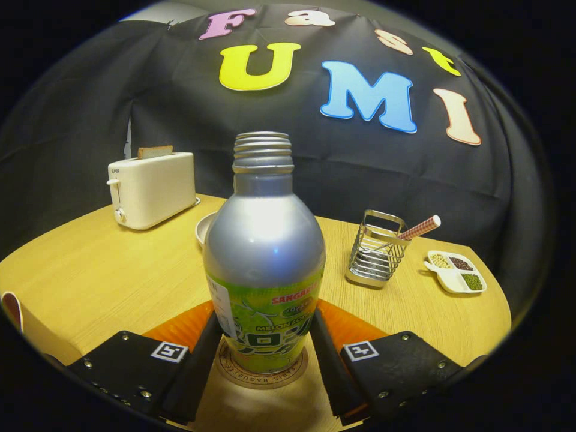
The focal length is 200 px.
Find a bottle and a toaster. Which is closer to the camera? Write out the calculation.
Bottle: pixel (263, 251), depth: about 7.5 cm
Toaster: pixel (152, 188), depth: about 35.9 cm
Depths: 7.5 < 35.9
Closer: bottle
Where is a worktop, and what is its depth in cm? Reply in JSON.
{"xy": [108, 276], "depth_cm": 21.7}
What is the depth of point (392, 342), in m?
0.062
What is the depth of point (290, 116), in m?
0.536
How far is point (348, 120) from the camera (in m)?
0.484
